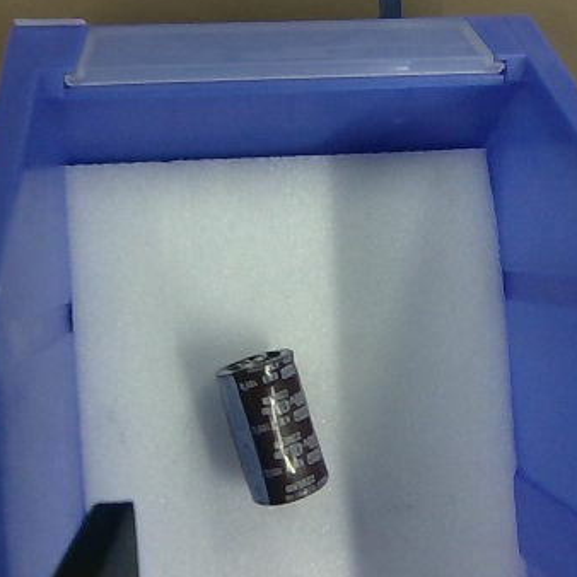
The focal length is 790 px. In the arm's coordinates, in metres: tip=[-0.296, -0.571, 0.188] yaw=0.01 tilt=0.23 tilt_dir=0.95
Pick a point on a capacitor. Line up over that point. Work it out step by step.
Capacitor: at (265, 405)
Where the gripper would land: (297, 416)
Gap right in the image ~ -0.012 m
Gap up in the image ~ 0.005 m
Image right, in the arm's axes = (cos(yaw), sin(yaw)) = (cos(0.01), sin(0.01)) = (1.000, 0.010)
Image up, in the arm's axes = (-sin(yaw), cos(yaw)) = (-0.010, 1.000)
Move = gap right * image right + gap up * image up = -0.012 * (1.000, 0.010) + 0.005 * (-0.010, 1.000) = (-0.012, 0.005) m
Target = tip + move = (-0.296, -0.571) + (-0.012, 0.005) = (-0.308, -0.566) m
Length of the move = sqrt((-0.012)**2 + 0.005**2) = 0.013 m
Lined up before moving (within 0.02 m)? 0.013 < 0.02, so yes
